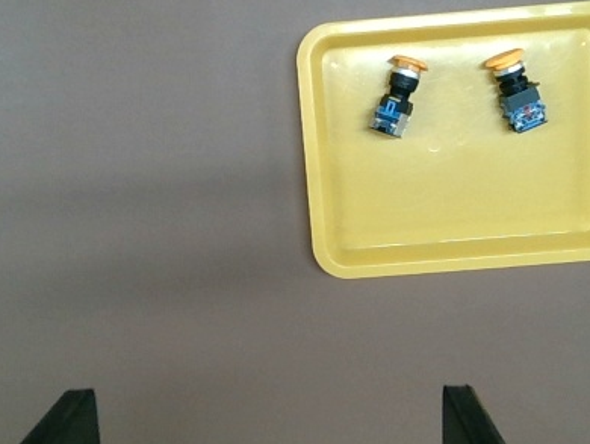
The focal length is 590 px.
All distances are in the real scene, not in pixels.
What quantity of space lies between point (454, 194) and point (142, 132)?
0.339 m

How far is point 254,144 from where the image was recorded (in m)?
0.620

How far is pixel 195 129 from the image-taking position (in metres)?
0.619

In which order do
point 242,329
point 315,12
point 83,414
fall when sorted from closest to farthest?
point 83,414, point 315,12, point 242,329

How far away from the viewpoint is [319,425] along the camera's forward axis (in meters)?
0.691

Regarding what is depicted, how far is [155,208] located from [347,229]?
0.210 m

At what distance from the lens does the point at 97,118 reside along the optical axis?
0.622 meters

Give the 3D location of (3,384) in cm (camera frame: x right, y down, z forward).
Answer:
(-33.9, 18.8, 69.9)

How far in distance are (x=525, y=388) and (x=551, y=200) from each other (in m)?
0.217

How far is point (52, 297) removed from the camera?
67.1cm

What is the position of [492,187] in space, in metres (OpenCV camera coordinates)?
(0.211, -0.038, 0.619)

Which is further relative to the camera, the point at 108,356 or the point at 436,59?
the point at 108,356

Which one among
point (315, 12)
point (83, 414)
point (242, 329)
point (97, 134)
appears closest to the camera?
point (83, 414)

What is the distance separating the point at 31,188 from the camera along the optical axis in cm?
64.3

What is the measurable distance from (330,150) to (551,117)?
0.767 feet

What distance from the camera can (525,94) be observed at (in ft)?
1.852

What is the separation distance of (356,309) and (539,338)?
0.207 meters

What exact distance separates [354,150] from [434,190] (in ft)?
0.315

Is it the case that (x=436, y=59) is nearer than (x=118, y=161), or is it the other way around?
(x=436, y=59)

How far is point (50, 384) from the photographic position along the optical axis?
696mm

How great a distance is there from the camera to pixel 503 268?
63.8 cm

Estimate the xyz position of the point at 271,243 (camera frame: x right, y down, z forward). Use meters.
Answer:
(-0.025, 0.022, 0.644)
